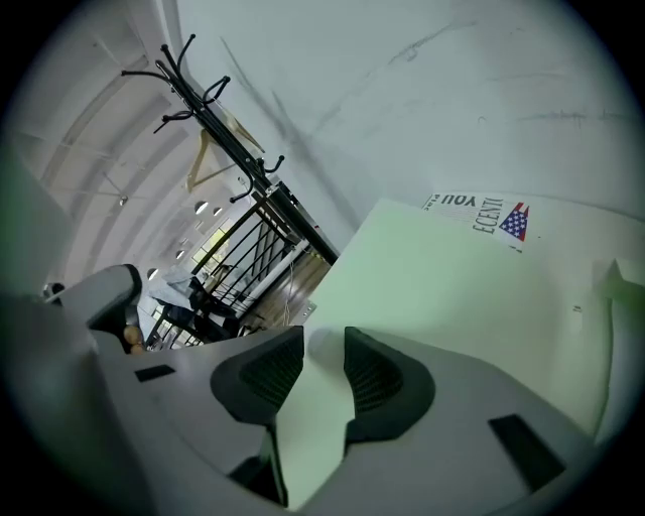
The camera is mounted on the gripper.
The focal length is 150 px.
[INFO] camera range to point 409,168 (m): 0.307
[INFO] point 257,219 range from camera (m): 2.328
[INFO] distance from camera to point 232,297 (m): 2.256
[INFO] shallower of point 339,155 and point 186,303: point 339,155
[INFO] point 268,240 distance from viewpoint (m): 2.570
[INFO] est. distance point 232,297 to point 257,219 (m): 1.361
